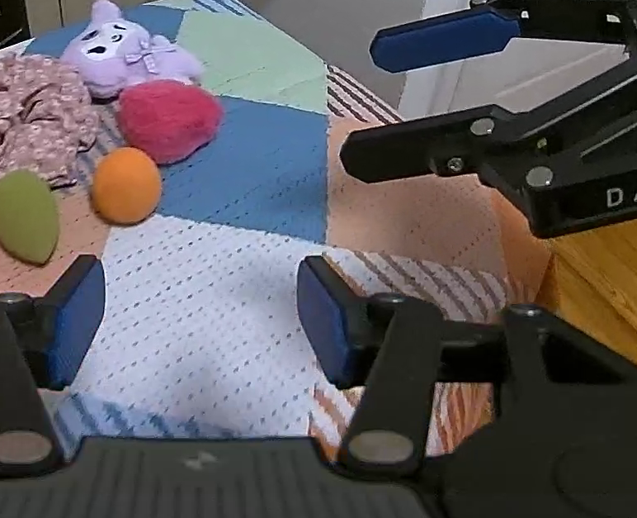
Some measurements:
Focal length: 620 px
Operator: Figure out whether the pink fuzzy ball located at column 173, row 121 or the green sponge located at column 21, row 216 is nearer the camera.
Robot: Between the green sponge located at column 21, row 216 and the pink fuzzy ball located at column 173, row 121, the lens is nearest to the green sponge.
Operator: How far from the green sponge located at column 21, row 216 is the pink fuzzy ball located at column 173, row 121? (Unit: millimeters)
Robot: A straight line from the pink fuzzy ball located at column 173, row 121 to the green sponge located at column 21, row 216 would be 112 mm long.
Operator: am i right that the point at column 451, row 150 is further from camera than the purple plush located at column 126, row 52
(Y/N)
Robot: N
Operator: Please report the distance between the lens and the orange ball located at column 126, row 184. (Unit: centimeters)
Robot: From where the picture was taken, the orange ball located at column 126, row 184 is about 33.1 cm away.
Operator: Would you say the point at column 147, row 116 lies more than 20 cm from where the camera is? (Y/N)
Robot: Y
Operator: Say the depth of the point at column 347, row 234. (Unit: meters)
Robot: The point at column 347, row 234 is at a depth of 0.375 m.
